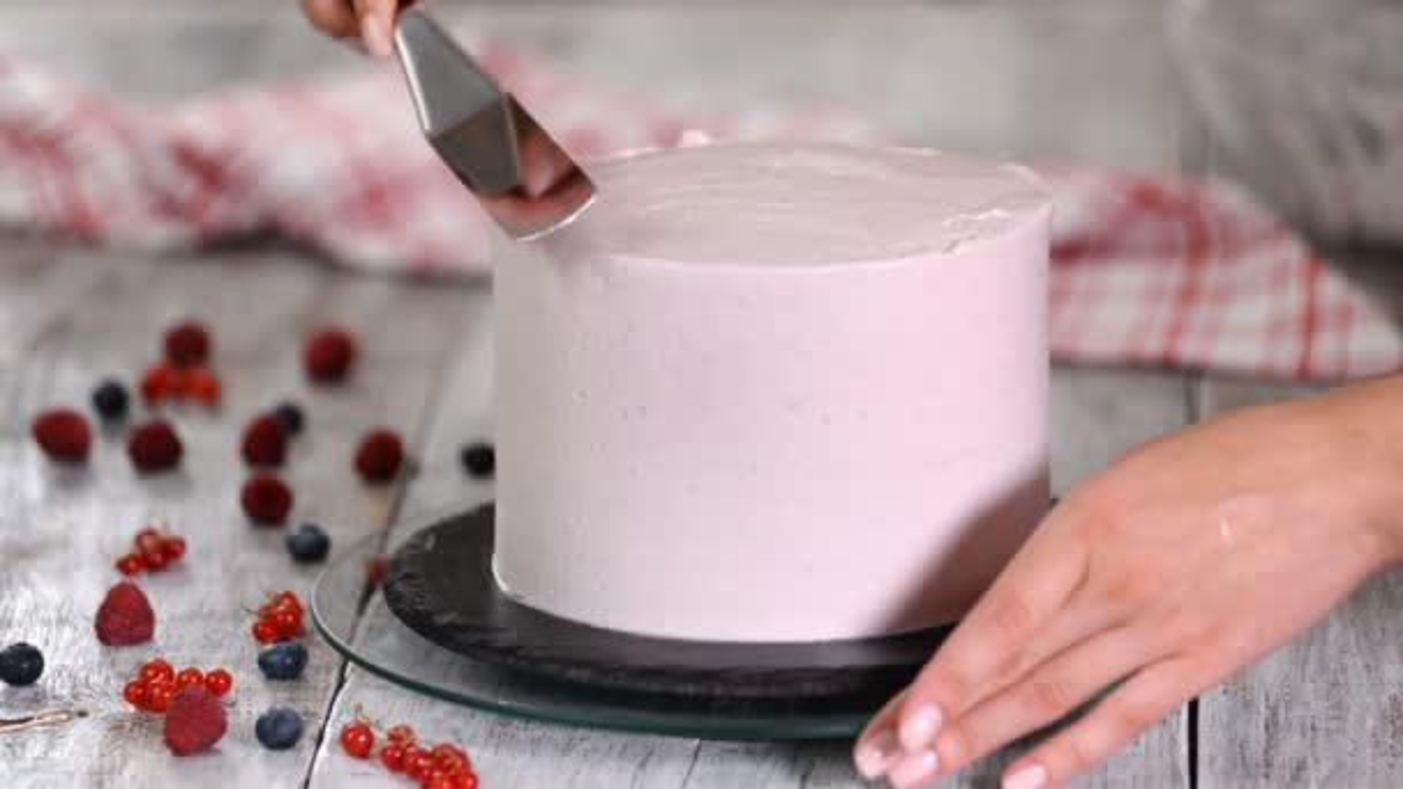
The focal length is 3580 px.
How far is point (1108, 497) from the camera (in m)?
1.08
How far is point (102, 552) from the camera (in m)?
1.36
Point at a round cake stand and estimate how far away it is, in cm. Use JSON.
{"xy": [543, 690], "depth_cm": 114.5}
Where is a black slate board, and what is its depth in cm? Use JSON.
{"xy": [621, 658], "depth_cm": 113.5}
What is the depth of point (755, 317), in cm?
111.9
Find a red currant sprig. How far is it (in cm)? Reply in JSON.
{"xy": [169, 686], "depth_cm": 119.1}
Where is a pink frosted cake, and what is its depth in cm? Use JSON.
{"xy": [776, 395], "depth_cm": 112.4}
